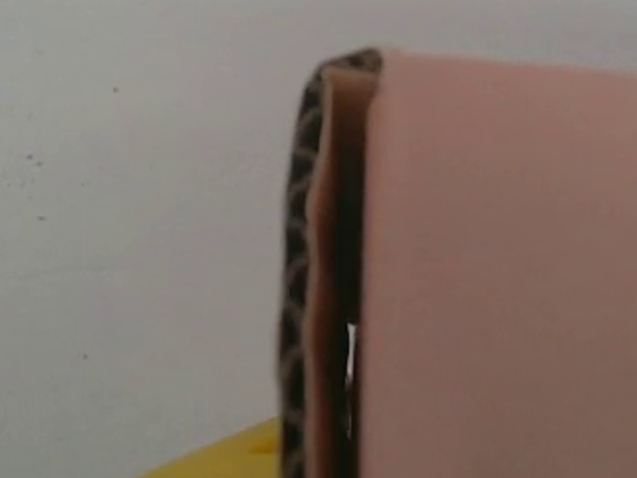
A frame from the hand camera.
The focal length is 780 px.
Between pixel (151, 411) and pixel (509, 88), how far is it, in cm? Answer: roughly 12.7 cm
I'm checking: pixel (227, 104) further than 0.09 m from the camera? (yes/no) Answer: Yes
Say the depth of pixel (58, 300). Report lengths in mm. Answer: Depth: 179 mm.
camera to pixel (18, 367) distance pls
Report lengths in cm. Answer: 17.3 cm or so.
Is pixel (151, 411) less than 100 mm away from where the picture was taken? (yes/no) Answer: No
